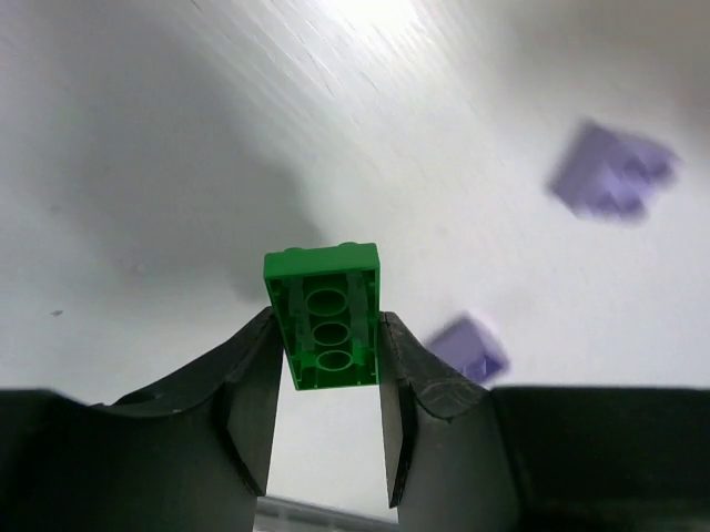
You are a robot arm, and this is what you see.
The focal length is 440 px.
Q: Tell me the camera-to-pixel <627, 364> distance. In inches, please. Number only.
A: 13.1
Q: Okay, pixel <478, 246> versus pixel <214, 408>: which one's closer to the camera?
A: pixel <214, 408>
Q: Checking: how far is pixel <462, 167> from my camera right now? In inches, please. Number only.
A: 7.1
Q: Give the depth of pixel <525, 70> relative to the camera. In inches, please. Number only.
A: 6.3
